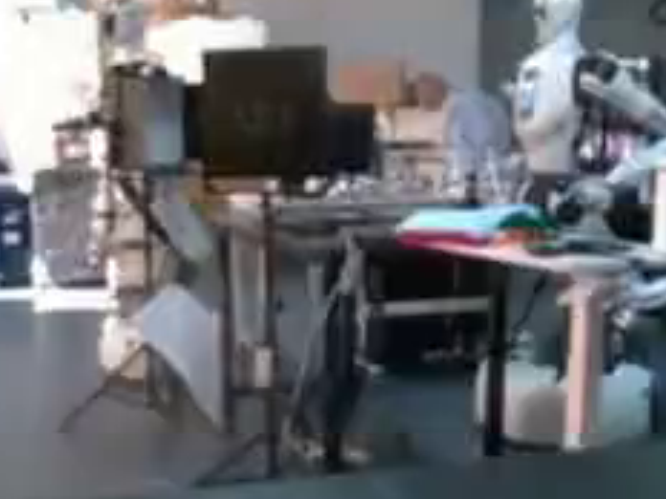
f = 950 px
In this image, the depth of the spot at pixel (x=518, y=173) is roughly 11.4 feet.
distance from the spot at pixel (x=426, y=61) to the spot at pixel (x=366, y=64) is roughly 1.5 feet
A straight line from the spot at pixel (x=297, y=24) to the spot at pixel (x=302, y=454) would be 16.6 feet long.
